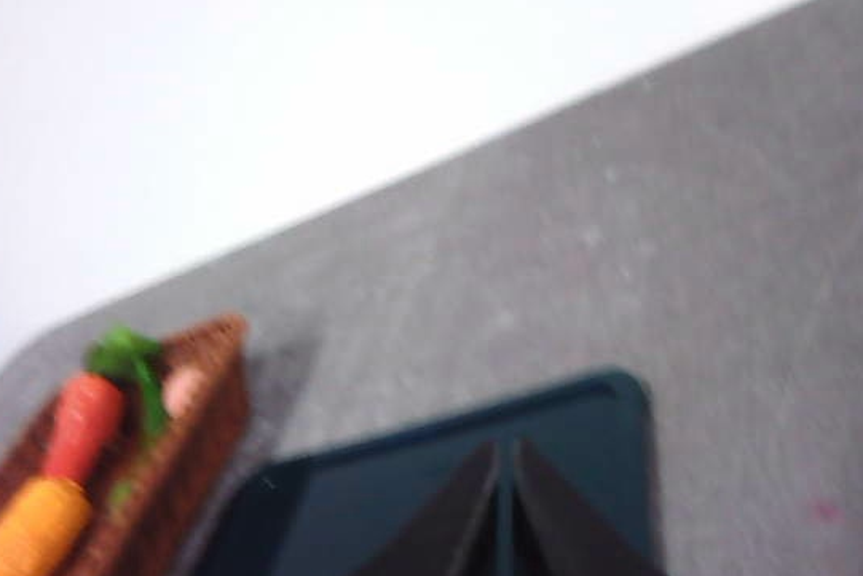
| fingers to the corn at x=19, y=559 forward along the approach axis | 238 millimetres |
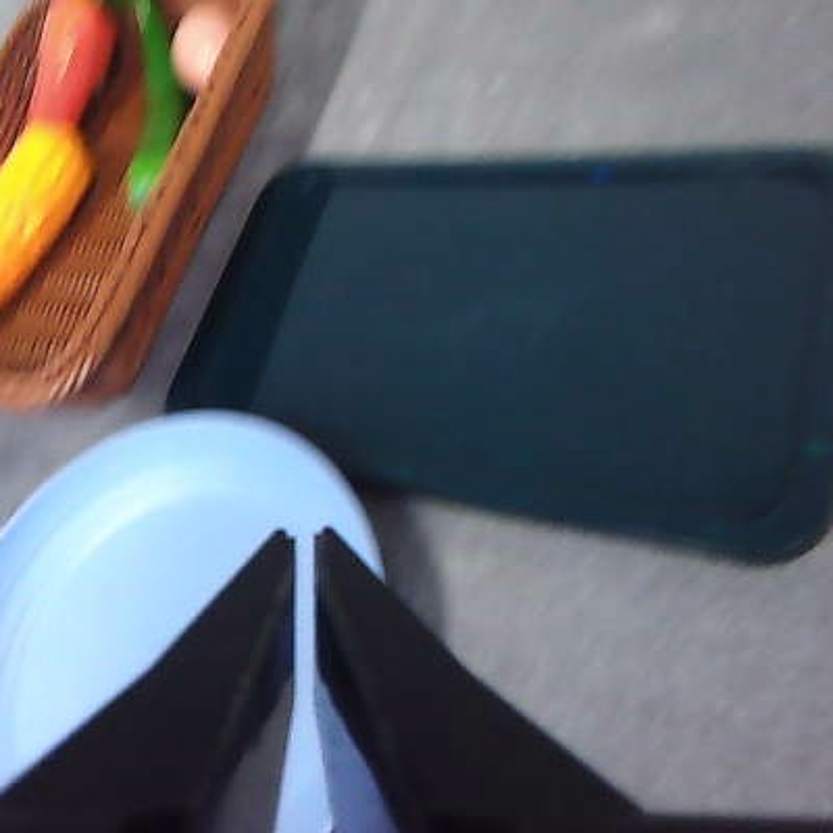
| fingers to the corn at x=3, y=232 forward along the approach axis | 370 millimetres |
